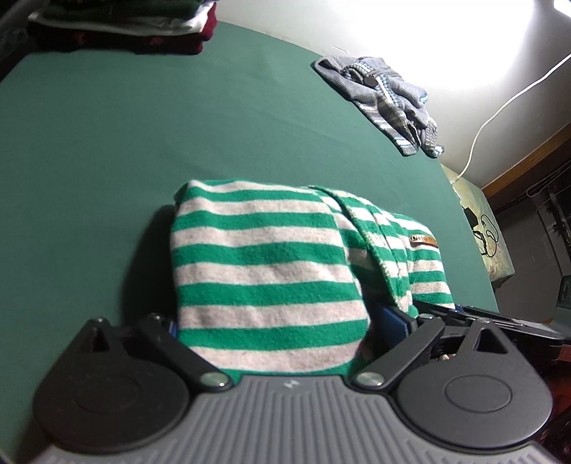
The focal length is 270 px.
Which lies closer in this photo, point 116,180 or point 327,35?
point 116,180

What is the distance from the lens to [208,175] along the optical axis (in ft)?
0.673

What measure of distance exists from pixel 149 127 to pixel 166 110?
0.105 ft

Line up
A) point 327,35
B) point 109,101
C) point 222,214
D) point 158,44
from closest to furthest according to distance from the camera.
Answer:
point 222,214
point 109,101
point 158,44
point 327,35

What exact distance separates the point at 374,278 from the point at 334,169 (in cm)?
18.5

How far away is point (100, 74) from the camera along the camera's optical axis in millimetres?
191

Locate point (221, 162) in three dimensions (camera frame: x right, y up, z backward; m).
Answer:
(-0.063, 0.066, -0.218)

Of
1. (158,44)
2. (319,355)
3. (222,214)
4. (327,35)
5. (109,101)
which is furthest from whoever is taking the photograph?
(327,35)

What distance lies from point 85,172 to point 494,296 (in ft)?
1.957

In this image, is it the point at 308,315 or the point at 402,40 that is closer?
the point at 308,315

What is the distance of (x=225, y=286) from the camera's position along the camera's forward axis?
116 mm

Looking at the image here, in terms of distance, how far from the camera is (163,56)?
251 mm

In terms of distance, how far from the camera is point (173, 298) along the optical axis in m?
0.149

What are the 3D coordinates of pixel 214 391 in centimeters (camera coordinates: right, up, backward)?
(-2.0, -3.9, -5.7)

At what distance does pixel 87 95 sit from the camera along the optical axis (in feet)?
0.572

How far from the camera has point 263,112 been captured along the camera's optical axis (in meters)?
0.282

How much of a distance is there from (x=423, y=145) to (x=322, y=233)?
18.76 inches

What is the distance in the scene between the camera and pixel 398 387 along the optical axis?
0.189 ft

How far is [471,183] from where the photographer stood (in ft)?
3.495

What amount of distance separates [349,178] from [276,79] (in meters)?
0.192

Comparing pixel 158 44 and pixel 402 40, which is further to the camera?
pixel 402 40

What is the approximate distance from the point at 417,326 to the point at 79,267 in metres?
0.188

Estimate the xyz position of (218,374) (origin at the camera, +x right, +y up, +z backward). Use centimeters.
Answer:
(-2.1, -3.7, -6.3)
